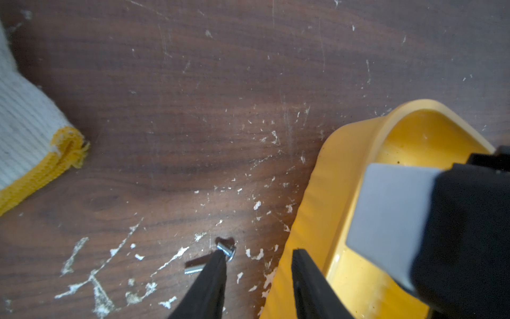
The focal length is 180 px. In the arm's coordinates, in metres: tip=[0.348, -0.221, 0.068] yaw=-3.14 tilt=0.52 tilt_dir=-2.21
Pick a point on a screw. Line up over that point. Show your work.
Screw: at (231, 254)
Spot straight below the gripper: (235, 218)
Error right in the picture ~ -0.004 m
Error up in the picture ~ -0.025 m
Picture right, in the arm's axes = (cos(yaw), sin(yaw)) = (cos(-3.14), sin(-3.14)) = (-1.000, -0.002)
Picture up, in the arm's axes = (-sin(yaw), cos(yaw)) = (0.002, -1.000)
Move = error right * picture right + error up * picture up = -0.004 * (-1.000, -0.002) + (-0.025) * (0.002, -1.000) = (0.004, 0.025) m
Goal = tip + move = (0.348, -0.221) + (0.004, 0.025) = (0.352, -0.196) m
Distance to move = sqrt(0.004**2 + 0.025**2) = 0.025 m
Lined up already (within 0.02 m)? 0.025 >= 0.02, so no
